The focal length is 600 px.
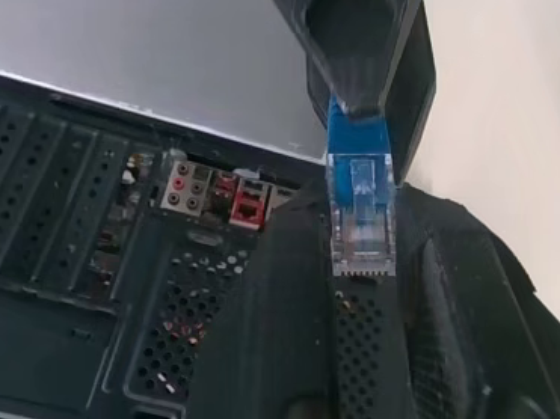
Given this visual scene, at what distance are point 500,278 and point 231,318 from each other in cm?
3.1

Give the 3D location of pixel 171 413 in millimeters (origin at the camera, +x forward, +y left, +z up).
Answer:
(315, 55, -104)

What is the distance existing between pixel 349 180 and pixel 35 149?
0.319 metres

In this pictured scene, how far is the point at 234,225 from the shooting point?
37.1 cm

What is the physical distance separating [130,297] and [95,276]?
23mm

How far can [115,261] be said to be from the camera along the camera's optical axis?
34.5 cm

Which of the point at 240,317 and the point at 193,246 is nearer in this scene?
the point at 240,317

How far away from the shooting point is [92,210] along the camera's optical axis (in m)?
0.356

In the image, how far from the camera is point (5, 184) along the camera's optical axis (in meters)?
0.355

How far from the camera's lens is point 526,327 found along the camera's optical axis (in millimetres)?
65

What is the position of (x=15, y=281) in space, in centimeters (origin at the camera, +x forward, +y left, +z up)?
(33.2, 14.2, -3.8)

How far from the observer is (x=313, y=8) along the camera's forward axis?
0.274ft

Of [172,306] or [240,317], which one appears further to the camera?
[172,306]

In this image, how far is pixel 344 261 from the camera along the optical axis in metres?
0.096

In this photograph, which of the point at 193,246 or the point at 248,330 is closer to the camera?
the point at 248,330

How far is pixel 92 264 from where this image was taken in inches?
13.45

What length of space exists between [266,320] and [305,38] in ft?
0.136

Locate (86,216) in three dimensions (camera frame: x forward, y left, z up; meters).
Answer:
(0.354, 0.112, -0.004)

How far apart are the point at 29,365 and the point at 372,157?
275 millimetres

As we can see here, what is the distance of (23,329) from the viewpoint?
1.052 feet
